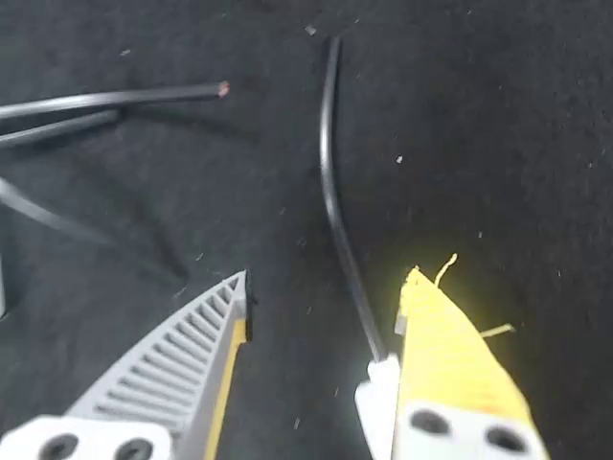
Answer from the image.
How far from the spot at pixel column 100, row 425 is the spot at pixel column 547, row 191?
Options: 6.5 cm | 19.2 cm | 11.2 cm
19.2 cm
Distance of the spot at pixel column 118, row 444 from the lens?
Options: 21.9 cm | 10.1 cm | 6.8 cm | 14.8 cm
6.8 cm
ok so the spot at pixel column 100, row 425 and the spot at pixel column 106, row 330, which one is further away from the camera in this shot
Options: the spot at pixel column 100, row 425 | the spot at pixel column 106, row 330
the spot at pixel column 106, row 330
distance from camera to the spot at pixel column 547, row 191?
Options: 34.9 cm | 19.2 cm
19.2 cm
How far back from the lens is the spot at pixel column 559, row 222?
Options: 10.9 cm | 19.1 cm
19.1 cm
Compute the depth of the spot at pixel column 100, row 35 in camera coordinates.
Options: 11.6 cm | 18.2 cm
18.2 cm
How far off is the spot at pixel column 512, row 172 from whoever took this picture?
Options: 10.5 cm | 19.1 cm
19.1 cm
